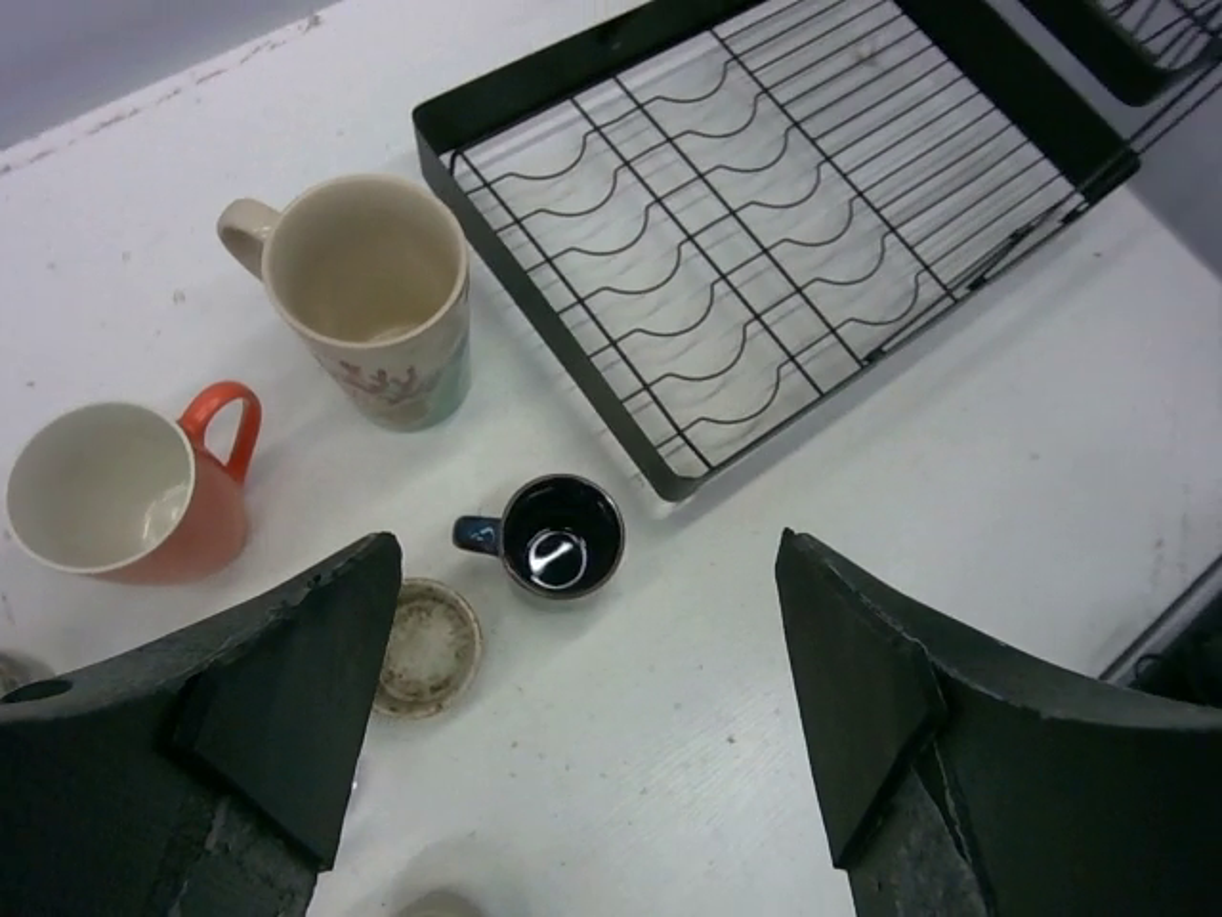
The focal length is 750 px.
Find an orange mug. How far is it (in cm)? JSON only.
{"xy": [121, 495], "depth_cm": 38.5}
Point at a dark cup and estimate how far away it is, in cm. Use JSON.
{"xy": [558, 535], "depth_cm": 43.4}
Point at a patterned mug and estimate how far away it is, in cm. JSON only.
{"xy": [363, 266], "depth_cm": 39.0}
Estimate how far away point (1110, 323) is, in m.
0.54
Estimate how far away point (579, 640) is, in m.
0.43
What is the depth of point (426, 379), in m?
0.39
